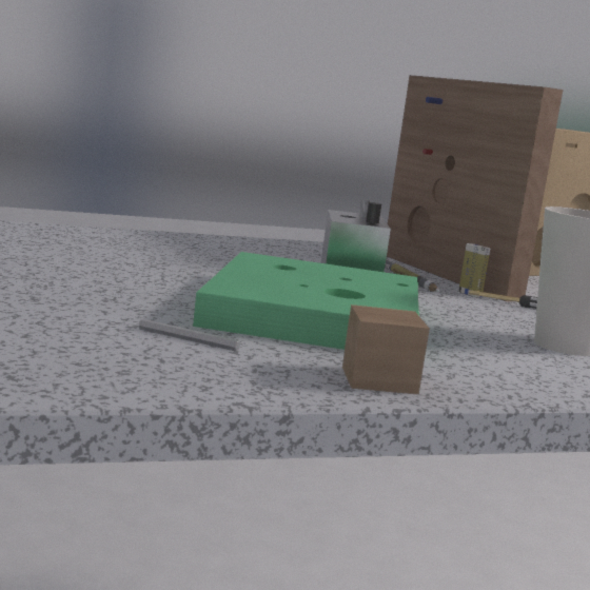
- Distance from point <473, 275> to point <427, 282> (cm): 4.6
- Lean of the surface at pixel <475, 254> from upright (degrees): 0
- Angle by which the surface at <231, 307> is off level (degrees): 90
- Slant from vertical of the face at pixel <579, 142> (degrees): 3
